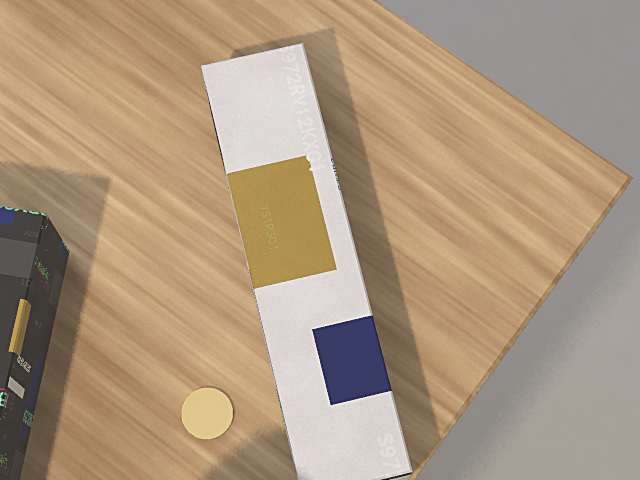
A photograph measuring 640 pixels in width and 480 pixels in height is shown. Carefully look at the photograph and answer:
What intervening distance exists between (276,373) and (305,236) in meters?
0.06

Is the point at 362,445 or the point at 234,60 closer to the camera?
the point at 362,445

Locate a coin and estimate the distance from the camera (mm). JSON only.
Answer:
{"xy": [207, 413], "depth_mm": 628}

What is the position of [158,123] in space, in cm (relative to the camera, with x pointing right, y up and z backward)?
(-7.1, 5.1, -66.3)

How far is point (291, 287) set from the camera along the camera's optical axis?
0.60 metres

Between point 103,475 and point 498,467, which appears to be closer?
point 103,475

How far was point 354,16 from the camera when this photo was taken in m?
0.68

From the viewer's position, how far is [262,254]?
609 millimetres

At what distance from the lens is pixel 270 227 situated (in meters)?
0.61

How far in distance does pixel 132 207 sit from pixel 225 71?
7.4 cm

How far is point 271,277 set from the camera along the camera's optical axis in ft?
1.99

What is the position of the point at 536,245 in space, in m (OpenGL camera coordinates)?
(0.093, -0.002, -0.650)

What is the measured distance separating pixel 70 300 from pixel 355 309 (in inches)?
4.98

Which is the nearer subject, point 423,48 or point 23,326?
point 23,326

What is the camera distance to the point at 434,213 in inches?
25.71

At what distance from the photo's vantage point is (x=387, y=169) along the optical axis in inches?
25.90

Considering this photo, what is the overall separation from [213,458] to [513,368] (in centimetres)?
84.3

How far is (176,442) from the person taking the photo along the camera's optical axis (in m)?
0.63
